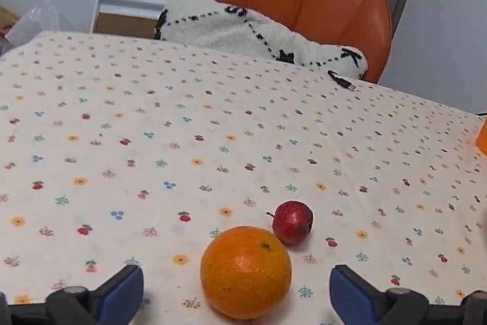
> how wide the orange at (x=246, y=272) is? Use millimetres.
39 millimetres
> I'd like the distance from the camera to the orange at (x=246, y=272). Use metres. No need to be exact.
0.15 metres
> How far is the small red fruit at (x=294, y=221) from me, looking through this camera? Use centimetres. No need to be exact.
21 centimetres
